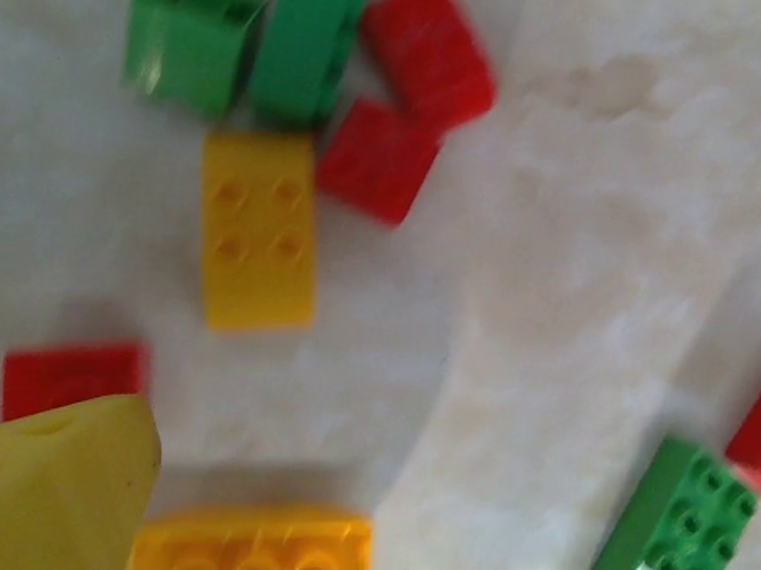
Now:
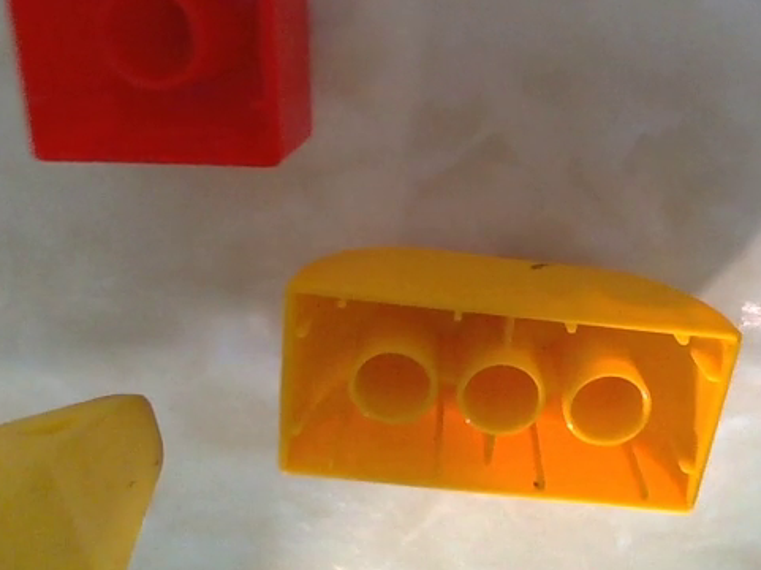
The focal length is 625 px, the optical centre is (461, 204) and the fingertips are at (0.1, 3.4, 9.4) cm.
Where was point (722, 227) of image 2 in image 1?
[379, 472]
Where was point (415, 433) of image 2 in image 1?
out of view
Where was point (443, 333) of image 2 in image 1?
[220, 556]
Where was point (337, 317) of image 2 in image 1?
[159, 555]
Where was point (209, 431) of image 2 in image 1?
out of view
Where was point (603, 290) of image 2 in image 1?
[305, 515]
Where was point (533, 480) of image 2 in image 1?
out of view
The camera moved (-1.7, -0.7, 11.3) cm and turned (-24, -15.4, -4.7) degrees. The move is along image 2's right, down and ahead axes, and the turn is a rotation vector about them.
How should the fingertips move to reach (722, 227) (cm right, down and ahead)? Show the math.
Match in image 1: (379, 472)
Lens distortion: small
Corrected for the turn = (379, 472) rotated by (24, 15.4, 4.7) degrees = (540, 194)
Shift in x = 540 − 722 = -182 px
Pixels from centre = 540 − 461 = 79 px
Depth = (focal length × move right − pixels from centre × move ahead) / shift = (625 × (-1.7) − 79 × 11.3) / (-182) = (-1062.5 − 892.7) / (-182) = -1955.2 / (-182) = 10.7 cm
Right of the camera = (x − centre x) × depth / focal length = (722 − 461) × 10.7 / 625 = 4.5 cm
Down from the camera = (y − centre y) × depth / focal length = (227 − 204) × 10.7 / 625 = 0.4 cm
From the fingertips = (right, down, depth) − fingertips = (4.5, 0.4, 10.7) − (0.1, 3.4, 9.4) = (4.4, -3.0, 1.3) cm
Between the fingers? no
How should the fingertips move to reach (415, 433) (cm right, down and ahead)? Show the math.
Match in image 1: out of view, so can't triangulate
Depth ≈ 9.8 cm
Right of the camera = (x − centre x) × depth / focal length = (415 − 461) × 9.8 / 625 = -0.7 cm
Down from the camera = (y − centre y) × depth / focal length = (433 − 204) × 9.8 / 625 = 3.6 cm
From the fingertips = (right, down, depth) − fingertips = (-0.7, 3.6, 9.8) − (0.1, 3.4, 9.4) = (-0.8, 0.2, 0.4) cm
Between the fingers? yes
